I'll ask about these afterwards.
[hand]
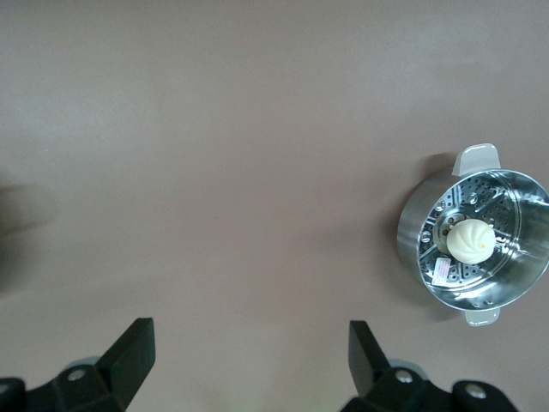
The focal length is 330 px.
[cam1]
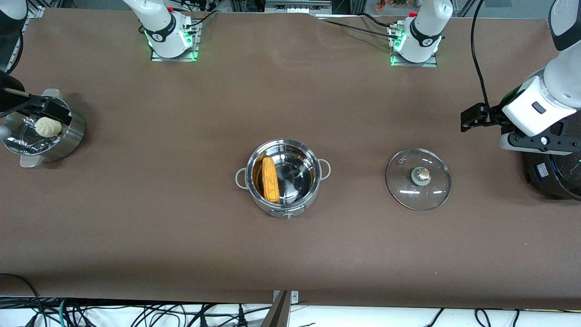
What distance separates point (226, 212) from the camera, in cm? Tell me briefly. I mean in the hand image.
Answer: 56.0 centimetres or so.
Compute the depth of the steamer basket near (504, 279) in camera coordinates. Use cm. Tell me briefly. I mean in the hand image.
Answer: Somewhere near 59.1 centimetres.
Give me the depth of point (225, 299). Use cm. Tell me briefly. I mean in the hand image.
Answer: 59.4 centimetres, roughly.
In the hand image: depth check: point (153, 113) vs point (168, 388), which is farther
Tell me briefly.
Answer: Farther: point (168, 388)
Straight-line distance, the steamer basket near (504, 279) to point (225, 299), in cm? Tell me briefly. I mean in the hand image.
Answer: Around 50.4 centimetres, point to point.
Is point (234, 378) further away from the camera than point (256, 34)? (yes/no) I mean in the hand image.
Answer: yes
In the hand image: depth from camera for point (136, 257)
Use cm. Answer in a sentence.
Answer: I'd say 56.4 centimetres.
